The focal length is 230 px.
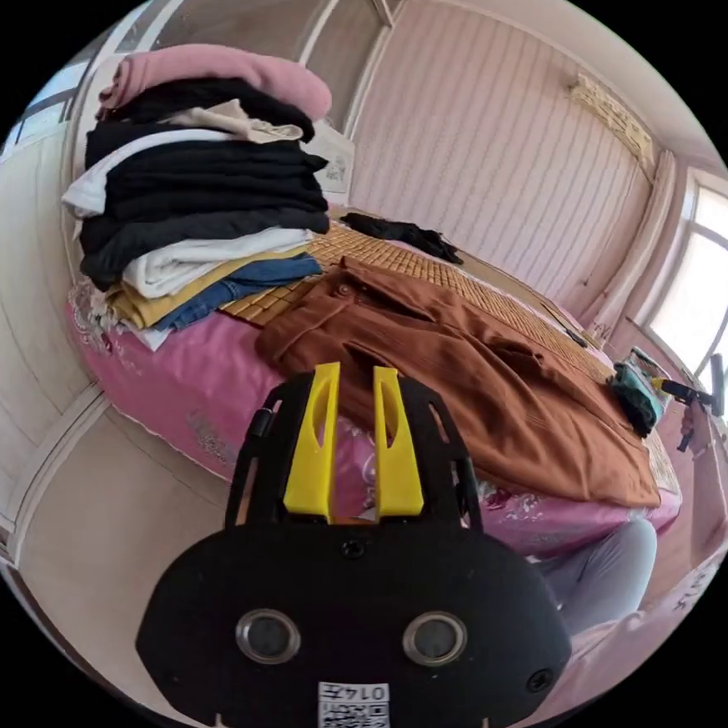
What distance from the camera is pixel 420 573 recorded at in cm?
4.0

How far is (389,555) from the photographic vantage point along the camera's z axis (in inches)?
1.73

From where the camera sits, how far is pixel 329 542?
0.05 meters

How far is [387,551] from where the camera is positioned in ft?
0.15

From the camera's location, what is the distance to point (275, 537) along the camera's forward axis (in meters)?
0.05

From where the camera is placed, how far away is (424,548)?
0.04 m

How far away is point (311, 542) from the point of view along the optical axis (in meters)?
0.05

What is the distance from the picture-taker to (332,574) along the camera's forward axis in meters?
0.04

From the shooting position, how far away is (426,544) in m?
0.05
